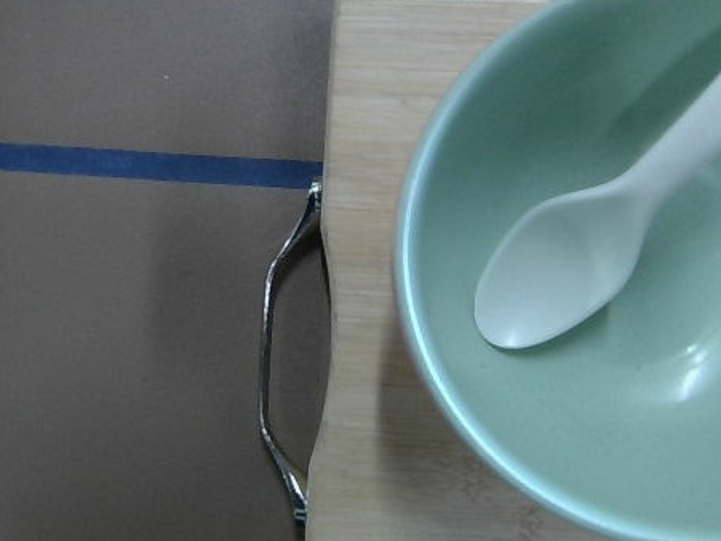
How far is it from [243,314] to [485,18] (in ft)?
0.428

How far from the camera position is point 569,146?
22.5 cm

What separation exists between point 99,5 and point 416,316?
6.96 inches

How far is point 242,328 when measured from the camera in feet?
0.852

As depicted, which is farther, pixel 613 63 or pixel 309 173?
pixel 309 173

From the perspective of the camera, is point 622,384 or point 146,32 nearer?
point 622,384

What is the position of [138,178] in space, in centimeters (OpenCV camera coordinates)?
(-8.0, -3.3, 26.3)

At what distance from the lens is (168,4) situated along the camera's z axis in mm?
267

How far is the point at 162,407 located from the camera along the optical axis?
0.844ft

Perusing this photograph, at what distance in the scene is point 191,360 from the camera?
259mm

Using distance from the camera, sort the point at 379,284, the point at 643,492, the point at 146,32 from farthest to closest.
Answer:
1. the point at 146,32
2. the point at 379,284
3. the point at 643,492

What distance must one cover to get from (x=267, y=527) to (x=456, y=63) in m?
0.172

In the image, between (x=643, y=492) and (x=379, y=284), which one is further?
(x=379, y=284)

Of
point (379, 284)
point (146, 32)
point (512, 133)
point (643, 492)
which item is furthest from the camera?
point (146, 32)

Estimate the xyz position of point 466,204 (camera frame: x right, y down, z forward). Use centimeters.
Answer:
(2.9, -1.8, 20.8)

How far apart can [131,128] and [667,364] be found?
194 mm

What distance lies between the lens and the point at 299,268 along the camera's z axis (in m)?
0.261

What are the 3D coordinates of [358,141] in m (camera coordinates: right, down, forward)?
(-0.001, -0.043, 0.249)

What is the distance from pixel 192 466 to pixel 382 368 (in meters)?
0.077

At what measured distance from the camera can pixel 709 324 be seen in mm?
223

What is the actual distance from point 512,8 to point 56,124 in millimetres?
165

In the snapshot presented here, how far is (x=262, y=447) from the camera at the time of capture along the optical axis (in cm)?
25.7

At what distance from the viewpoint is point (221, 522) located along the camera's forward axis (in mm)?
255
